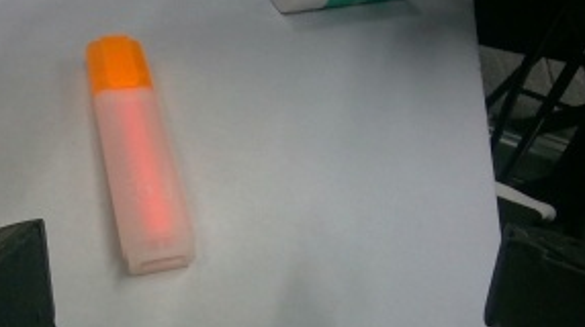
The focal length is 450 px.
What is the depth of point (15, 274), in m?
0.077
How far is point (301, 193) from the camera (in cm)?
19.0
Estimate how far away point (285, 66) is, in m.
0.236
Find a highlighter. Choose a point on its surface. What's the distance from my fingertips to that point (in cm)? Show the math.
Where the fingertips would meet: at (264, 250), depth ≈ 11.4 cm
Highlighter: at (140, 168), depth ≈ 16.4 cm
Ahead = object depth − fingertip depth = 16.4 − 11.4 = 5.0 cm
Right of the fingertips ≈ -4.2 cm
Down from the fingertips ≈ -2.7 cm
Total distance = √(ahead² + right² + down²) = √(5.0² + (-4.2)² + (-2.7)²) = 7.1 cm
